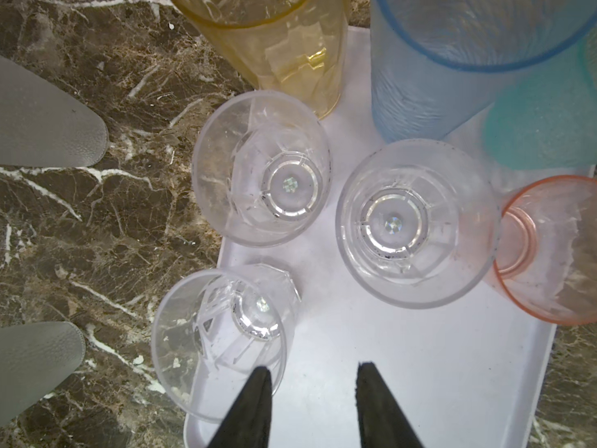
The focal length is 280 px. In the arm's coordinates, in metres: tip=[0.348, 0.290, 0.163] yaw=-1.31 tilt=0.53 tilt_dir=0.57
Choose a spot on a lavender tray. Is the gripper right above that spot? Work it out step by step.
Lavender tray: pixel (411, 388)
Where the gripper would land: (341, 290)
Error right in the image: about 0.058 m
Error up in the image: about -0.074 m
Image right, in the arm's axes = (cos(yaw), sin(yaw)) = (cos(-1.31), sin(-1.31)) = (0.258, -0.966)
Image up, in the arm's axes = (-sin(yaw), cos(yaw)) = (0.966, 0.258)
Move = error right * image right + error up * image up = 0.058 * (0.258, -0.966) + (-0.074) * (0.966, 0.258) = (-0.057, -0.075) m
Goal = tip + move = (0.348, 0.290) + (-0.057, -0.075) = (0.291, 0.215) m
Length of the move = sqrt((-0.057)^2 + (-0.075)^2) = 0.094 m
Lined up (within 0.02 m)? 0.094 >= 0.02, so no
